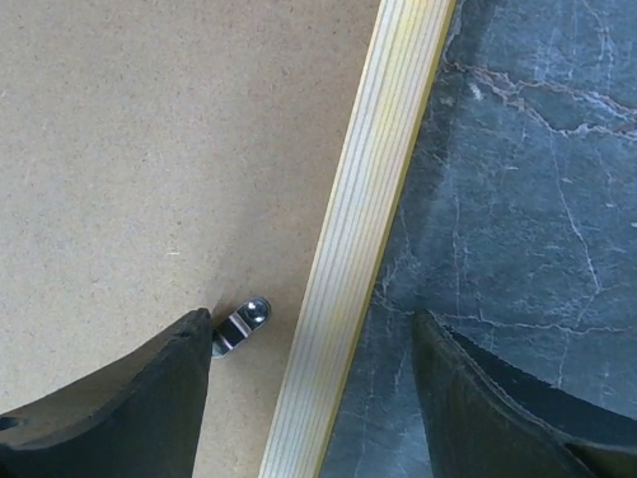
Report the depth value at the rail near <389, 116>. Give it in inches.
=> 5.1
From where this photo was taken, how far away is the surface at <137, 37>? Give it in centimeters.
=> 14.7
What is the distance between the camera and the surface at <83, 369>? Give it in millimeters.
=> 167
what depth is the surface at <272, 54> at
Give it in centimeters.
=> 14.1
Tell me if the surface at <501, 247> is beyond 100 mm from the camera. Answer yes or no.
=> Yes.
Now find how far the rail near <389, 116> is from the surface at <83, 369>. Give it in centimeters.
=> 11.9
